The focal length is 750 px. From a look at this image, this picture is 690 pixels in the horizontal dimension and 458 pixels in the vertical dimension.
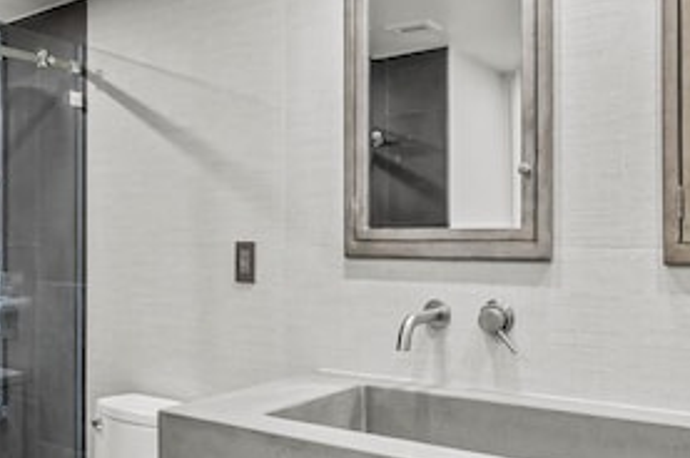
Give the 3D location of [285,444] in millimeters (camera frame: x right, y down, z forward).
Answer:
(-112, 395, 1347)

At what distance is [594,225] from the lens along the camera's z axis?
1.72 meters

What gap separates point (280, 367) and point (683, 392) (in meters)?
1.07

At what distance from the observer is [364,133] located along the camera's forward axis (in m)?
2.04

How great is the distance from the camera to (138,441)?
91.0 inches

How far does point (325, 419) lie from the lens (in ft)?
5.81

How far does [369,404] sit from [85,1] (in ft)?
6.12

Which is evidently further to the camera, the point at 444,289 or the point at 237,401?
the point at 444,289

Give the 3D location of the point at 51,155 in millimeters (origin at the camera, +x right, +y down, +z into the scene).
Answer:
(-1101, -271, 2732)

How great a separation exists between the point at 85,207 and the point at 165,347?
650 mm

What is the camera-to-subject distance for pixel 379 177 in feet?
6.64

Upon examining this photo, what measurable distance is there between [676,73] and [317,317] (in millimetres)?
1075

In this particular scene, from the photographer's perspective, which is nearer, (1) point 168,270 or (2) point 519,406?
(2) point 519,406

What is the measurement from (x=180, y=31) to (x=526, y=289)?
142 cm

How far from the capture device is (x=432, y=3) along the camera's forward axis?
1.95 metres

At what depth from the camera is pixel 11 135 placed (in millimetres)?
2709

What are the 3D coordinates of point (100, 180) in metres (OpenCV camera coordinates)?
(-0.89, -0.17, 2.67)

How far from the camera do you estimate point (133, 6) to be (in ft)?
8.54

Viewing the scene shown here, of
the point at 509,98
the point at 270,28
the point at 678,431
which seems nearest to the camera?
the point at 678,431

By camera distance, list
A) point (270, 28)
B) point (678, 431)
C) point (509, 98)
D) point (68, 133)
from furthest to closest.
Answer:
1. point (68, 133)
2. point (270, 28)
3. point (509, 98)
4. point (678, 431)

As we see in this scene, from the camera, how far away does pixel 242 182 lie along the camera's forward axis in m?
2.29

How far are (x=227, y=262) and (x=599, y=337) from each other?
113 cm
